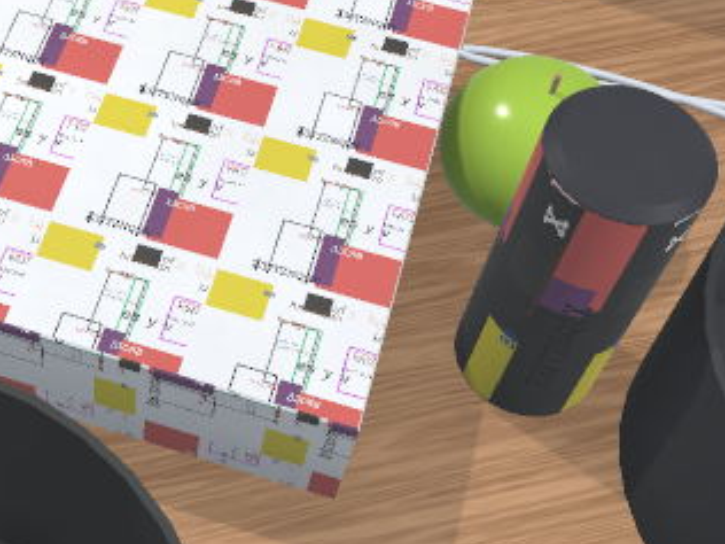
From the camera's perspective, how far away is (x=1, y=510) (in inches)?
18.34

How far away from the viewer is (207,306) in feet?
1.61

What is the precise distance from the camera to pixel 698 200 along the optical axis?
450mm

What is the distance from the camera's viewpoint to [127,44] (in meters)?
0.55

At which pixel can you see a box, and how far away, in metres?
(49,152), 0.515 metres

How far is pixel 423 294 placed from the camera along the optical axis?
0.57 metres

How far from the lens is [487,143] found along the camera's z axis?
0.55 metres
